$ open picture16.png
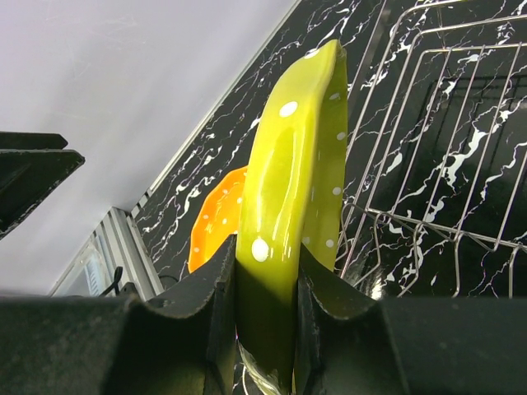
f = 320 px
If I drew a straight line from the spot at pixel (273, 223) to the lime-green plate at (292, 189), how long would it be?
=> About 12 mm apart.
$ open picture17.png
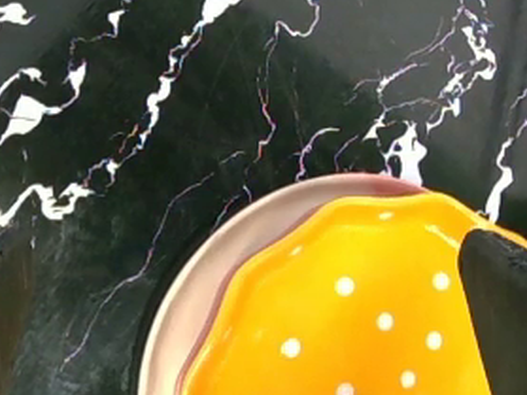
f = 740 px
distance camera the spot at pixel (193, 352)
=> The depth is 317 mm.
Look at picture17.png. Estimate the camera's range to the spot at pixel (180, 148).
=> Its depth is about 353 mm.
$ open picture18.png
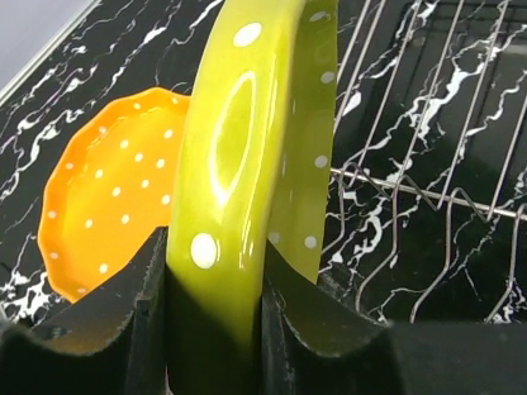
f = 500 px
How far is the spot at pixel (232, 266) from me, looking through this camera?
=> Roughly 100 mm from the viewpoint.
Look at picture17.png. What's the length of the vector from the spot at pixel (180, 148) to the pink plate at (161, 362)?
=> It comes to 99 mm.
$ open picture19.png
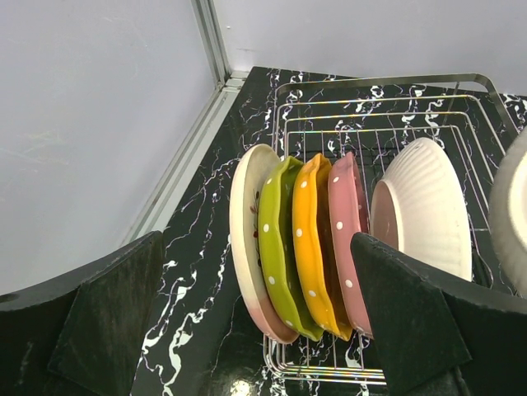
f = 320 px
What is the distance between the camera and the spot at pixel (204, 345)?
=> Its depth is about 407 mm.
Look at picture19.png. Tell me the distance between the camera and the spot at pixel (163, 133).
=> Approximately 598 mm.
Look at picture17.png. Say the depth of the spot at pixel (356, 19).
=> The depth is 381 mm.
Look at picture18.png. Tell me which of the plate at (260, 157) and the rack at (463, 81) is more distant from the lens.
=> That's the rack.
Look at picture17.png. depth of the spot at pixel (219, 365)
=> It's roughly 317 mm from the lens.
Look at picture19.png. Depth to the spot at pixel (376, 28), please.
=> Approximately 559 mm.
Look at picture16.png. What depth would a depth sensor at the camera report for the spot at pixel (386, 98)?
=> Depth: 396 mm.
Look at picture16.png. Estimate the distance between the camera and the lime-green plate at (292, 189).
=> 100 mm from the camera.
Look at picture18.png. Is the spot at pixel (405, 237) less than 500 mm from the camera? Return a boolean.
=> true
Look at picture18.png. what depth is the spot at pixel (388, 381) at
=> 40 mm from the camera.
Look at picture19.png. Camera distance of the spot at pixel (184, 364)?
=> The spot at pixel (184, 364) sits about 397 mm away.
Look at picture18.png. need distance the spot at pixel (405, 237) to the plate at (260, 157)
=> It's about 284 mm.
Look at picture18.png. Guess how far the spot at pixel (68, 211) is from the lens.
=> It's about 438 mm away.
